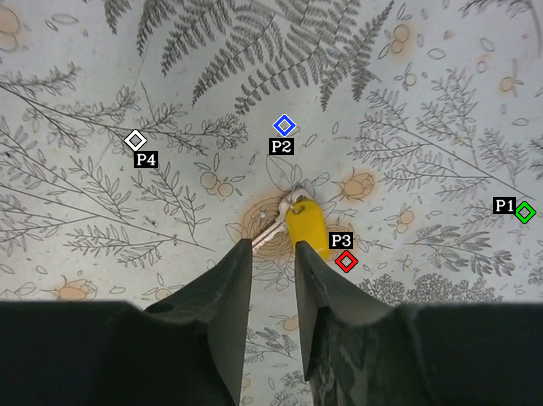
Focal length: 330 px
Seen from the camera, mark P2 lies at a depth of 0.17 metres.
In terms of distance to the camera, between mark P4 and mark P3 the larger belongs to mark P3.
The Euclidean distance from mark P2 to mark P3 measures 0.10 metres.
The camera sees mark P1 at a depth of 0.24 metres.
